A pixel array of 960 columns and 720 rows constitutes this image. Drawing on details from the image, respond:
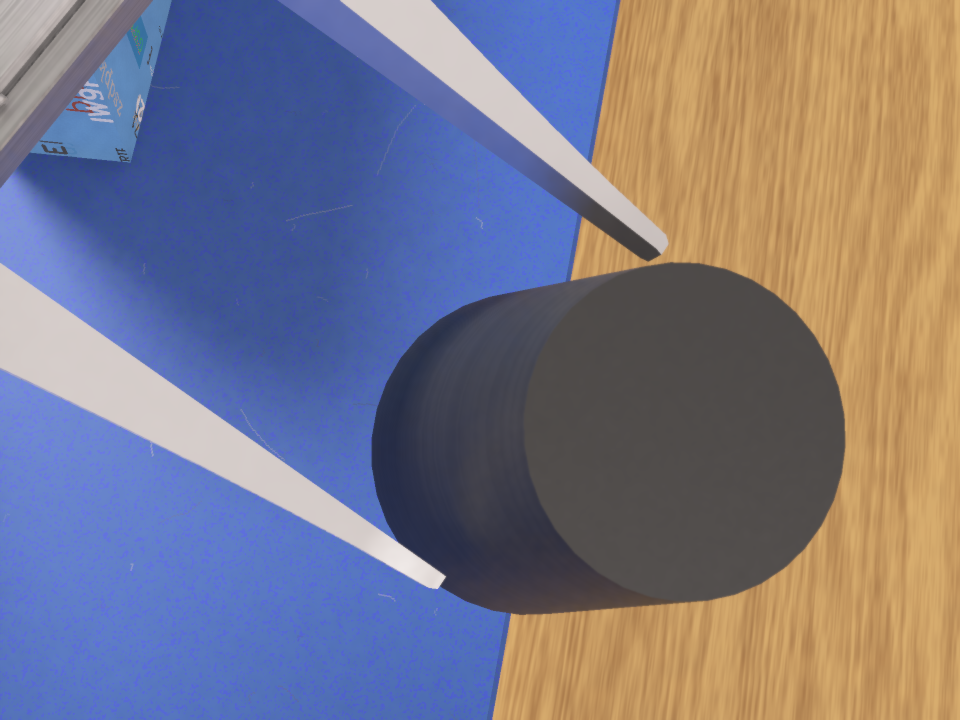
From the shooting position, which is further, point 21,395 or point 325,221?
point 325,221

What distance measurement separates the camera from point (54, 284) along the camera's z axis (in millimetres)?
526

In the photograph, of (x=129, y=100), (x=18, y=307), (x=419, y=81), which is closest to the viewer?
(x=18, y=307)

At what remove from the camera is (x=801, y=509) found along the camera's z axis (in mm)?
219

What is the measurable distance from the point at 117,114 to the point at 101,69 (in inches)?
1.10

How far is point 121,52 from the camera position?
0.523 metres

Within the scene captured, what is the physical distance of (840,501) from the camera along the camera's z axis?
1492mm

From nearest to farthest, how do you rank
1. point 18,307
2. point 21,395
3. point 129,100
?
point 18,307 < point 21,395 < point 129,100

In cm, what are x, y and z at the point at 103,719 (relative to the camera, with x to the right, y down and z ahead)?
(-13.5, 12.9, 45.5)

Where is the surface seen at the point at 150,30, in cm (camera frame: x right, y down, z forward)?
(-14.5, -14.5, 55.9)

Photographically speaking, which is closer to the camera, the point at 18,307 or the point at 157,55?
the point at 18,307

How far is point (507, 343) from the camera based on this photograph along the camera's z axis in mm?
235

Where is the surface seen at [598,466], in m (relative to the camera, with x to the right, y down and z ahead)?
(0.020, 0.018, 0.212)

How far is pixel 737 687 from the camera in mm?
1401

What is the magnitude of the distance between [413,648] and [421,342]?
191 mm

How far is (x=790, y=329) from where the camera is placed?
22.2cm

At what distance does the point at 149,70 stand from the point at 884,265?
1.250 metres

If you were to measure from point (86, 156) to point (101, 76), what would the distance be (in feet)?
0.186

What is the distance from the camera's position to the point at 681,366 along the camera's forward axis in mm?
217

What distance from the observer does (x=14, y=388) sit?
506 mm

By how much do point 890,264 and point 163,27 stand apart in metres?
1.242

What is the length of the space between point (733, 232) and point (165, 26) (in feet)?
3.795
